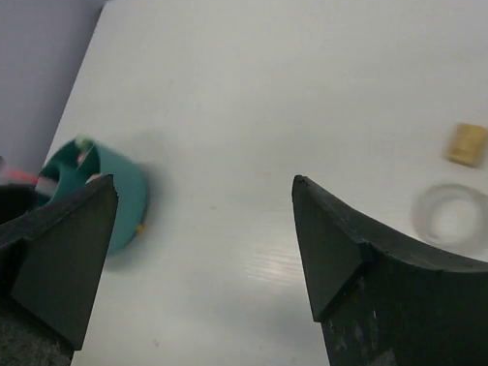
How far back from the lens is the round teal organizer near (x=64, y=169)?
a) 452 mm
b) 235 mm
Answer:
a) 452 mm
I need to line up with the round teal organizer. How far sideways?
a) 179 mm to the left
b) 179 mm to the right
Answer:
a) 179 mm to the left
